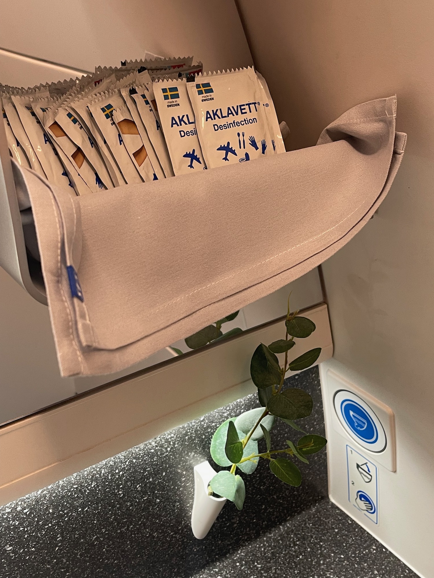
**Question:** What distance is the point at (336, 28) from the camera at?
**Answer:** Its depth is about 59.3 cm.

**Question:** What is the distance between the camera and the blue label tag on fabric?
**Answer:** Somewhere near 41.2 cm.

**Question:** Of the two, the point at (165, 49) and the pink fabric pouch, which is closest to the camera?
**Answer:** The pink fabric pouch is closest.

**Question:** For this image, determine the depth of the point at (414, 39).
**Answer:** Close to 54.1 cm.

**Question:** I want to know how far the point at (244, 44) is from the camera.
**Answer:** It's 69.5 cm away.

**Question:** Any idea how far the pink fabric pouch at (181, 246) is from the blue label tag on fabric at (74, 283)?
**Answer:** Roughly 9.7 cm in a straight line.

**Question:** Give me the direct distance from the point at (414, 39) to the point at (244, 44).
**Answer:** Around 21.8 cm, point to point.

